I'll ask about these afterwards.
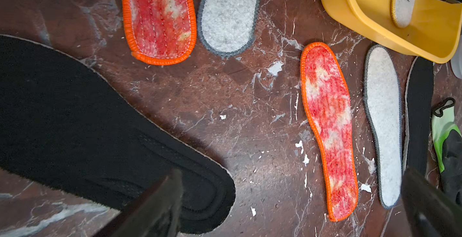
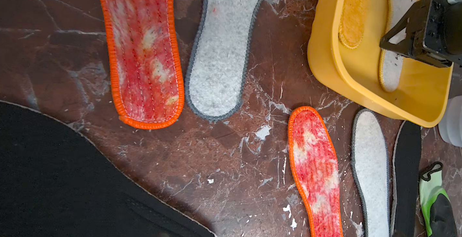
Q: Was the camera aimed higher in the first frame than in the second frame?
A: No.
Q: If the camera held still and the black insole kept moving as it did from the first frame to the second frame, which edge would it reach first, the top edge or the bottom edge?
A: The bottom edge.
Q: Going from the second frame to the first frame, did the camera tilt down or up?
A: Down.
